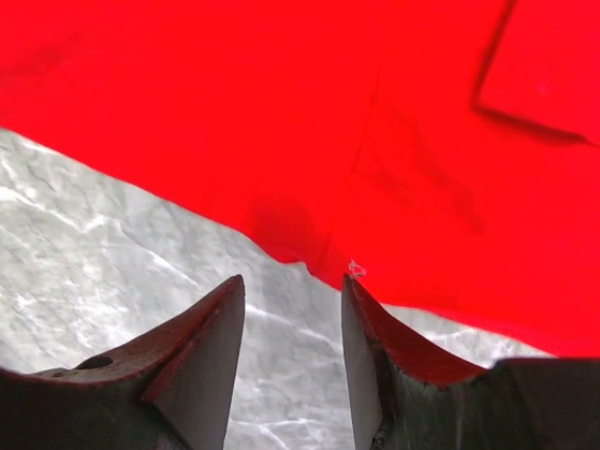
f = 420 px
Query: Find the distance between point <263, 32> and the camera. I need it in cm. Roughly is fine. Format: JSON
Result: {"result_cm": 14}
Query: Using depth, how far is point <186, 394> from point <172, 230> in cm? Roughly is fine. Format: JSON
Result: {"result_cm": 10}
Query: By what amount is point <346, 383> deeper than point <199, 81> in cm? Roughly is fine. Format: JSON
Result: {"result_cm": 8}
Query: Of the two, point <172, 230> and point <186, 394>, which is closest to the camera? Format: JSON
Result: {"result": "point <186, 394>"}
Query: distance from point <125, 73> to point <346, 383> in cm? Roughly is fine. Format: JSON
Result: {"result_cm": 17}
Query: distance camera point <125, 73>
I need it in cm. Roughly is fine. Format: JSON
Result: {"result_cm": 14}
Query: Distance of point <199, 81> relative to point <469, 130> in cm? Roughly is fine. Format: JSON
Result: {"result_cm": 10}
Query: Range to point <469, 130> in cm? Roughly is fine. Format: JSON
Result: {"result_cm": 15}
